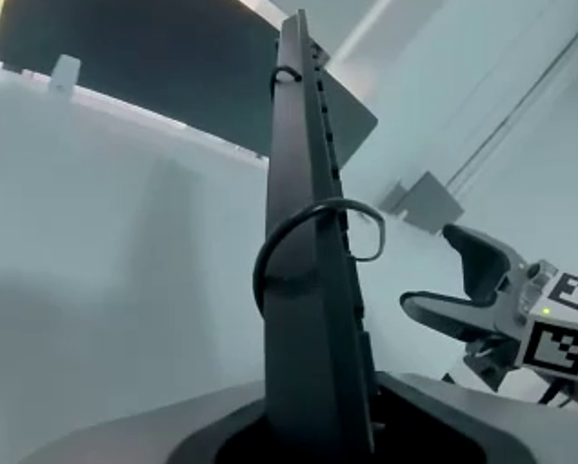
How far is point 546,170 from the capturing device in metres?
1.284

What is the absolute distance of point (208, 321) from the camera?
0.780ft

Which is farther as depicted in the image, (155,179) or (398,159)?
(398,159)

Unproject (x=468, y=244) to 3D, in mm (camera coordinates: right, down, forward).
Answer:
(210, 14, 279)

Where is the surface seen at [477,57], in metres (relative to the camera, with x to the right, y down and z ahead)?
(0.667, -0.670, 0.773)

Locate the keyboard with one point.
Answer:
(311, 302)

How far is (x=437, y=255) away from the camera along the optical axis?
3.633 feet

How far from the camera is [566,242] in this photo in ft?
3.894

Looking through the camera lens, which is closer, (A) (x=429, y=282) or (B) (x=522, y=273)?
(B) (x=522, y=273)

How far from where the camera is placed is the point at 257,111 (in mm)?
536

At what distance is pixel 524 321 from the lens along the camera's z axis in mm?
170

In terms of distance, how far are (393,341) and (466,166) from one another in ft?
4.772

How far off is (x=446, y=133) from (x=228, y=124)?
3.249 ft

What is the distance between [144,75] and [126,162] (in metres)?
0.173

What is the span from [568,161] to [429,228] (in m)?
1.091

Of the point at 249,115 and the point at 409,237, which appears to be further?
the point at 409,237

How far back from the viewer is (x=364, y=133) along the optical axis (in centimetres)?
71.2

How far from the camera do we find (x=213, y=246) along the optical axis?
321mm
